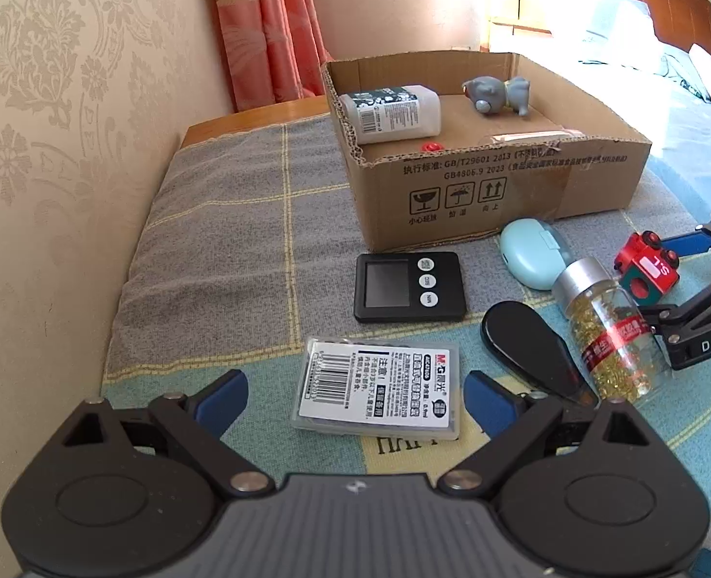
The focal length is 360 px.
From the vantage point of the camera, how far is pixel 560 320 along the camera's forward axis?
0.690 ft

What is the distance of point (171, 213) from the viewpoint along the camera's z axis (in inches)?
11.94

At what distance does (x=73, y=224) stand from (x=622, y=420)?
0.314 meters

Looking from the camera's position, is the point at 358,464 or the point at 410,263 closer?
the point at 358,464

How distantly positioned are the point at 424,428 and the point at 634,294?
183 millimetres

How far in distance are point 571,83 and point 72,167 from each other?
46.3 cm

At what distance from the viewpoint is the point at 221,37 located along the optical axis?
70.3 cm

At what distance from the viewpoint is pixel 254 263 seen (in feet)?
0.855

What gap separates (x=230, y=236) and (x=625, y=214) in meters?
0.354

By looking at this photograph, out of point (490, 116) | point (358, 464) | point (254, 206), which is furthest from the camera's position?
point (490, 116)

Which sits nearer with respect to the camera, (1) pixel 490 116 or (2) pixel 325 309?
(2) pixel 325 309

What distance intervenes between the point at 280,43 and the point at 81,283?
767 mm

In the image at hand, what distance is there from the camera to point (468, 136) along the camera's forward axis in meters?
0.318

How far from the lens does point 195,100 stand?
20.24 inches

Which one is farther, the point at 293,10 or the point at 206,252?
the point at 293,10

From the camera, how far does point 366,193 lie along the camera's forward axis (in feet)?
0.689

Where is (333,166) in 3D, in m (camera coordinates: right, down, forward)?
(-0.021, -0.116, 0.331)

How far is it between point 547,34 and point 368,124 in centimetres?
131.9

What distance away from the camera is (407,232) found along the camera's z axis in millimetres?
241

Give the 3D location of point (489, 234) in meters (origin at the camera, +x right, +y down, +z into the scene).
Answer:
(0.100, -0.041, 0.256)

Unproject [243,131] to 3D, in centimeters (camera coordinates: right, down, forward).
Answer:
(-13.7, -19.2, 39.9)

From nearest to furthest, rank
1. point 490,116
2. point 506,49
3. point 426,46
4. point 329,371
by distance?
point 329,371 < point 490,116 < point 506,49 < point 426,46

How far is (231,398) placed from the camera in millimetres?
118
